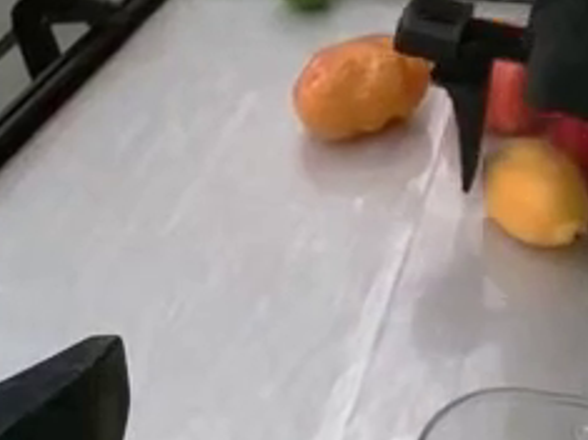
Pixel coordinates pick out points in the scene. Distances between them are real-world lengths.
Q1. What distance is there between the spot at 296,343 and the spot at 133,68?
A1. ~32.4 cm

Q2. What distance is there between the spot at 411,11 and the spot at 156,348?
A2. ~21.7 cm

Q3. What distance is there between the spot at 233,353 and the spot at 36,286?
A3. ~13.5 cm

